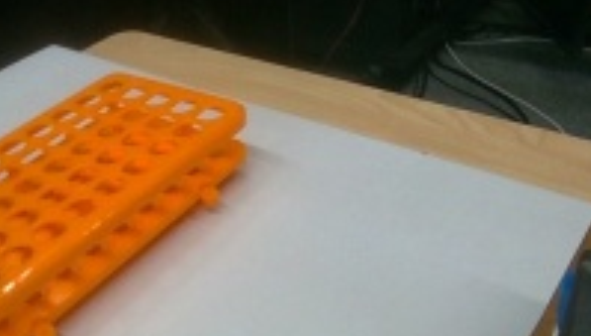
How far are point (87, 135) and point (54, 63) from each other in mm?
247

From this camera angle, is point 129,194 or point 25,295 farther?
point 129,194

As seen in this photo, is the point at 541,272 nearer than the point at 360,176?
Yes

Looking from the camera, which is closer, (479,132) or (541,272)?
(541,272)

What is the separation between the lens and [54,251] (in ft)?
0.990

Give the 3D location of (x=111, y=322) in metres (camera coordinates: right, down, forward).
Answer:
(-0.096, 0.081, 0.325)

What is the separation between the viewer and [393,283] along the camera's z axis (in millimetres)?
347

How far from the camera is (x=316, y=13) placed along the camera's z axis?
5.364 ft

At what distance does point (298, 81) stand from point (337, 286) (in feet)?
0.903

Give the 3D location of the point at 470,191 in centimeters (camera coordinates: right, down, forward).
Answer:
(10.1, 1.5, 40.9)

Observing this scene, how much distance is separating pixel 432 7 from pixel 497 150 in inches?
58.96

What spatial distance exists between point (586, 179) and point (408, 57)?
1.396m

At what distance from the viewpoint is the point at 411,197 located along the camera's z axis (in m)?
0.407

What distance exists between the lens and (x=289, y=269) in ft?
1.170

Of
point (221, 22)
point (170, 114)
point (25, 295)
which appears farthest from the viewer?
point (221, 22)

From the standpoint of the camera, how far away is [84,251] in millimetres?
316

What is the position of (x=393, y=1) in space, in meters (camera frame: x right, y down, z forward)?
(0.223, -0.394, 1.670)

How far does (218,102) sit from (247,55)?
134.4 cm

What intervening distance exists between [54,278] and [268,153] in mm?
182

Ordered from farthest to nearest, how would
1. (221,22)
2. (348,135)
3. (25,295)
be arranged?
(221,22) → (348,135) → (25,295)

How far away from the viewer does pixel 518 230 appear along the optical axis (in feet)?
1.242

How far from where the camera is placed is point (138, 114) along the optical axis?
41.9cm

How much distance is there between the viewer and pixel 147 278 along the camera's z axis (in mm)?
352
